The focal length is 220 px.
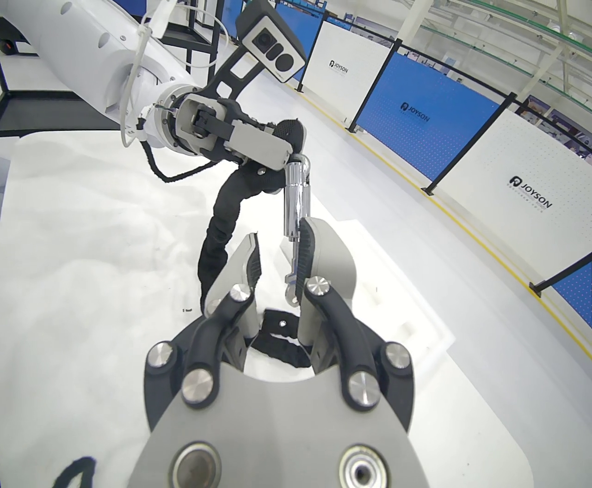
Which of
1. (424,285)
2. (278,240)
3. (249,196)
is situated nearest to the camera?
(249,196)

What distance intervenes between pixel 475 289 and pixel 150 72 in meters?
2.27

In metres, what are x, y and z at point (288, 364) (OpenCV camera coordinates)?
(0.000, 0.182, 0.307)

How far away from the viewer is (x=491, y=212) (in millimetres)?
2418

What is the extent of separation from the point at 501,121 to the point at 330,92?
2.60 m

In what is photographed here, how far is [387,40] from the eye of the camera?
301.5cm

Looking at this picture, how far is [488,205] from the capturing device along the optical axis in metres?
2.44

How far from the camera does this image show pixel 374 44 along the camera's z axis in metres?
3.11

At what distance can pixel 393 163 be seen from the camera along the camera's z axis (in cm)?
317.8

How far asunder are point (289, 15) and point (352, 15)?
3.870 feet

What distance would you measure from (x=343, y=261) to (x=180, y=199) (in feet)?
1.38

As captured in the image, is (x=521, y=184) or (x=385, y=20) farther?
(x=385, y=20)

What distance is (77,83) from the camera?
9.74 inches

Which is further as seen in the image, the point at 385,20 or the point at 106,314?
the point at 385,20

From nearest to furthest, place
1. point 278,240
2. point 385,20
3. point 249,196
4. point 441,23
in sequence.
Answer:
point 249,196 < point 278,240 < point 441,23 < point 385,20

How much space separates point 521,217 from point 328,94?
338.3cm

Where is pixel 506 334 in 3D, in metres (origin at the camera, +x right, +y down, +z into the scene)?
(1.545, 0.698, 1.424)

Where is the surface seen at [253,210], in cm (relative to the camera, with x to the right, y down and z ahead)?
(-7.7, -5.4, 48.5)

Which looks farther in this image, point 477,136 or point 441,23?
point 441,23

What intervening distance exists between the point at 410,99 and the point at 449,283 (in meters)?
2.65

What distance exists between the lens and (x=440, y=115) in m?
2.70

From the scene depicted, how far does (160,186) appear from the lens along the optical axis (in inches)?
17.28

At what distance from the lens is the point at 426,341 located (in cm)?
36.9
